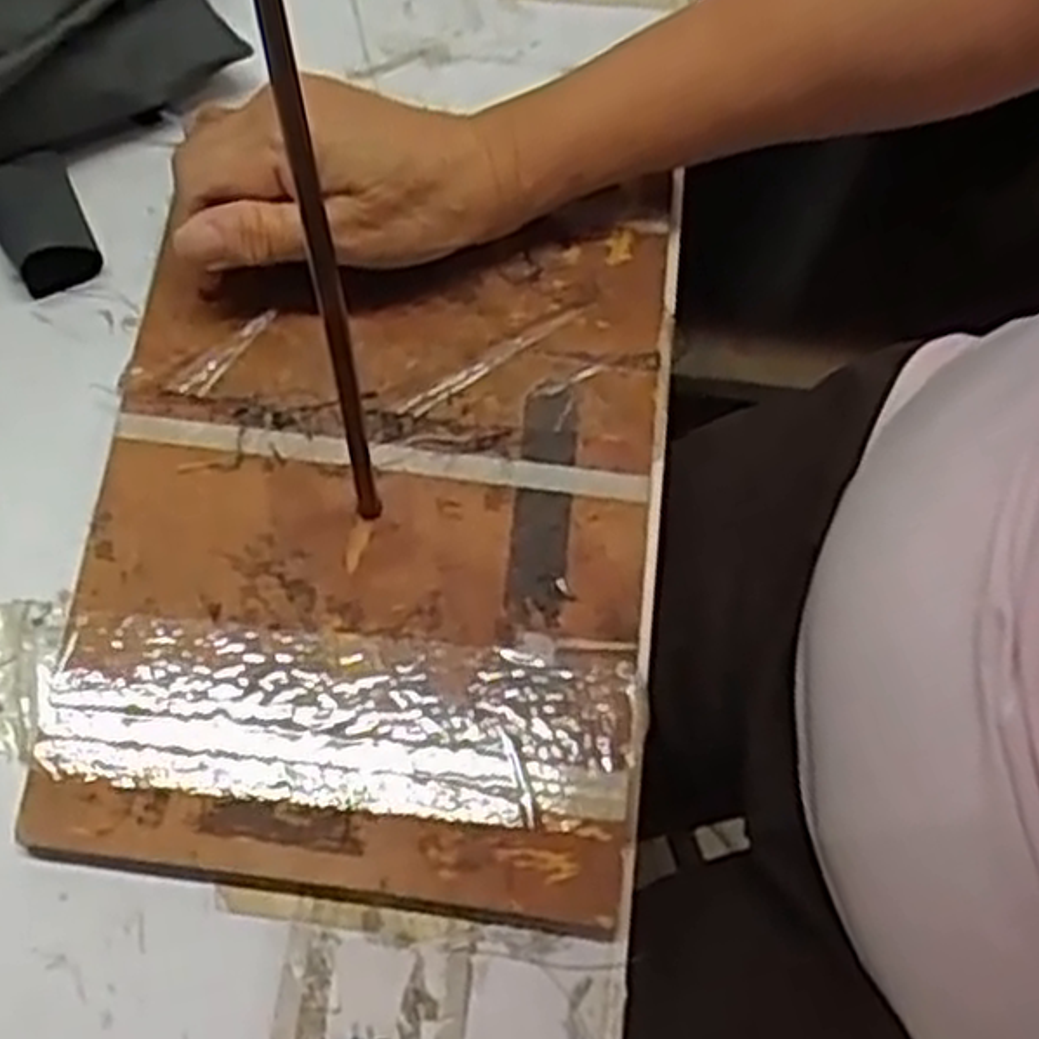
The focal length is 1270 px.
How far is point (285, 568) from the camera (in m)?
0.405
